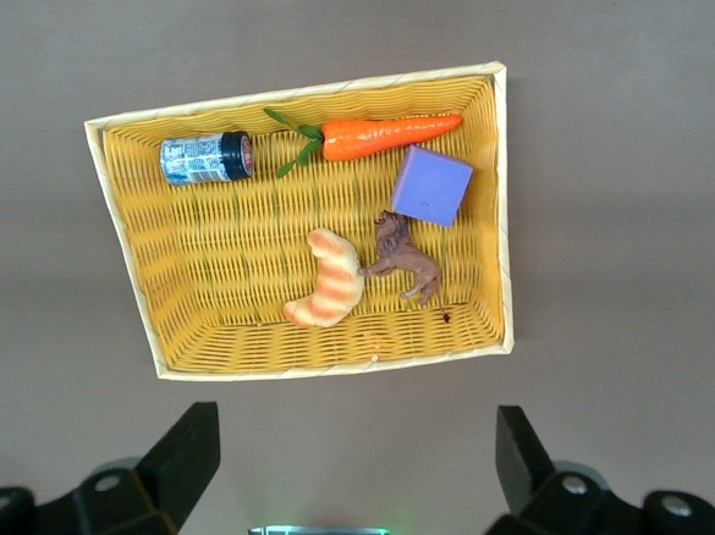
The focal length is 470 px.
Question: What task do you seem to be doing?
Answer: I seem to be picking up items from a basket or placing them into it.

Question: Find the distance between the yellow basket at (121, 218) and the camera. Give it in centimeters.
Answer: 46.1cm

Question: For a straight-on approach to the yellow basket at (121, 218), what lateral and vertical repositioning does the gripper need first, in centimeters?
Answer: 25.4cm left, 5.0cm up

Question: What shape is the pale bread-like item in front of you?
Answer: It is curved like a crescent.

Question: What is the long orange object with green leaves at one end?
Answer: It is a carrot, probably a toy one.

